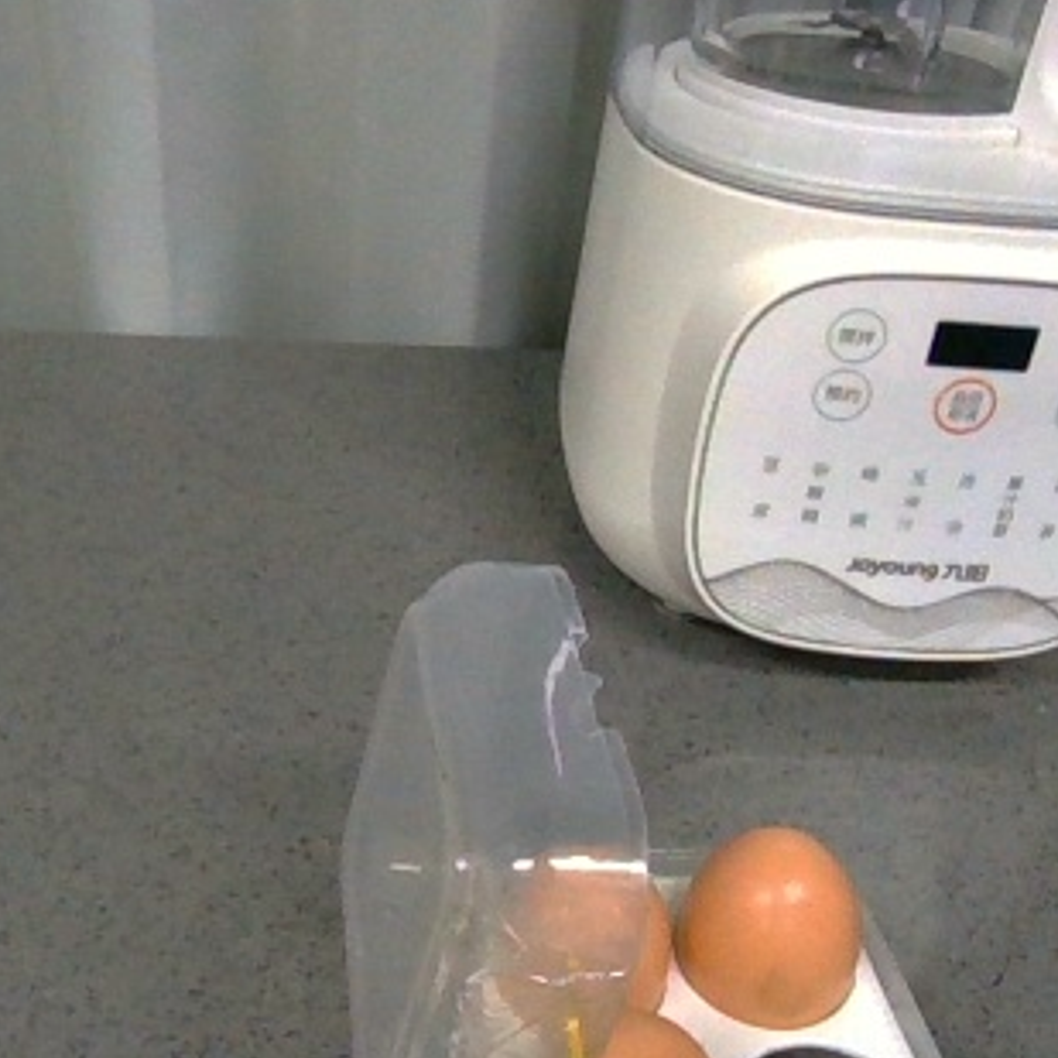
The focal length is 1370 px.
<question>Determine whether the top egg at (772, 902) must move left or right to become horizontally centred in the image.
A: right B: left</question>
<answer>B: left</answer>
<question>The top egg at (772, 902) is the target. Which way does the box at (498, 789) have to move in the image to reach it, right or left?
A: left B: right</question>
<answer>B: right</answer>
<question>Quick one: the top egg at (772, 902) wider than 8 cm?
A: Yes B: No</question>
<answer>B: No</answer>
